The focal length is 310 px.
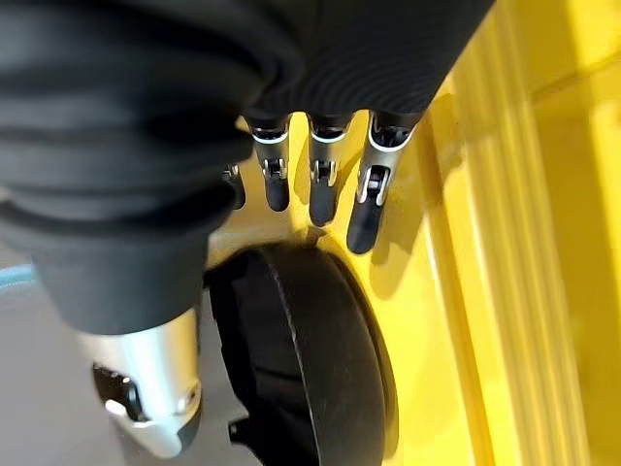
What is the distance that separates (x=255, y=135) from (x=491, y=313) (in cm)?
11.6

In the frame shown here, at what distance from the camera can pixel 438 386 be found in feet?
0.496

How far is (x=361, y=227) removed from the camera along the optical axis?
0.142 metres

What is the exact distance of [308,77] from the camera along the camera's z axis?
2.71 inches

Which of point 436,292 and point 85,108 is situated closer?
point 85,108

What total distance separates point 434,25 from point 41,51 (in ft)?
0.210

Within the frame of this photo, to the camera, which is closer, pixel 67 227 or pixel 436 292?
pixel 67 227

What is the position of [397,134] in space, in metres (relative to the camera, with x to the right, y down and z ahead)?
(0.035, -0.039, 0.105)

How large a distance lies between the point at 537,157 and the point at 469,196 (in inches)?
1.61

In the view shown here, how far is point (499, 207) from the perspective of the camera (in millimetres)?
114

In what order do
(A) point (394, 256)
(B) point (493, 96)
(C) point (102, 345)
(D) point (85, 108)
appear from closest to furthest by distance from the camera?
(D) point (85, 108)
(C) point (102, 345)
(B) point (493, 96)
(A) point (394, 256)

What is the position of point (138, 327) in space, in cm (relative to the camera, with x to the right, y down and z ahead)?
(-3.6, 1.8, 6.9)

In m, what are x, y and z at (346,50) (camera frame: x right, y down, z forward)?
(0.010, -0.040, 0.062)

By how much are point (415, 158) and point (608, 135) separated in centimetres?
11.5

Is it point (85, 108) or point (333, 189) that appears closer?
point (85, 108)

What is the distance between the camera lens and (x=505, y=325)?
113mm

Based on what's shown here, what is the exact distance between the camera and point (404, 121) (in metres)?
0.097

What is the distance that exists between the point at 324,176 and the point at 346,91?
0.077 metres

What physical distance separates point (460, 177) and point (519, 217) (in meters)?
0.030

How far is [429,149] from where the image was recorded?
0.120m

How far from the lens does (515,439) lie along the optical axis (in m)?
0.116

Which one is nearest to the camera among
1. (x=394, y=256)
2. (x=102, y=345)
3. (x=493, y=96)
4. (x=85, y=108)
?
(x=85, y=108)

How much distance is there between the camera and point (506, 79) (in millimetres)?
115
